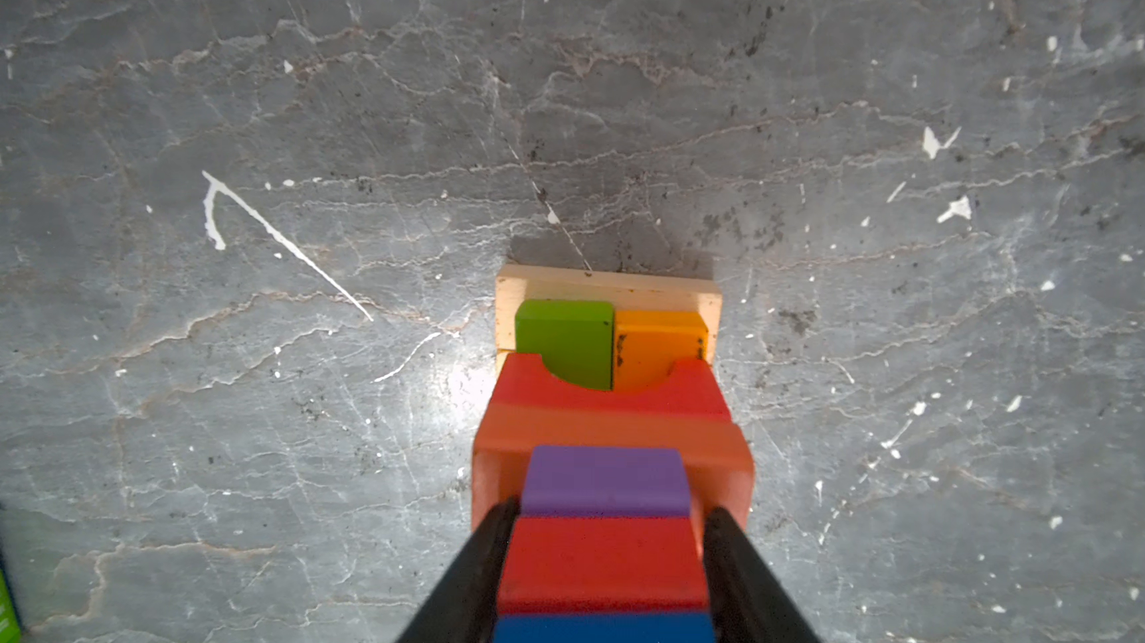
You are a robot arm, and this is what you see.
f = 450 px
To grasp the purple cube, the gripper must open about 1.2 cm.
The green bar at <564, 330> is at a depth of 13.3 cm.
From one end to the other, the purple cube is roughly 3.0 cm.
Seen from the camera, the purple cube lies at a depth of 8.3 cm.
